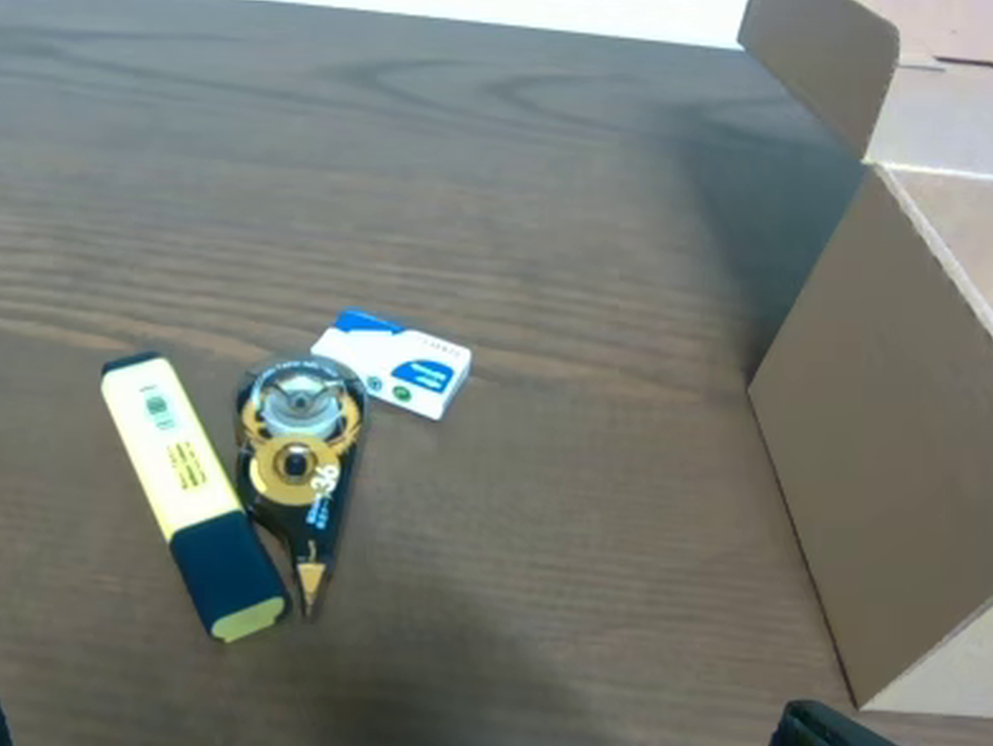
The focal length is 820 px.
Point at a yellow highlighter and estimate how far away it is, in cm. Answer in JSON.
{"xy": [233, 580], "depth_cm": 23.6}
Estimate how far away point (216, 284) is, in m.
0.345
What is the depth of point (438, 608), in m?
0.251
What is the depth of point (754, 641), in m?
0.251
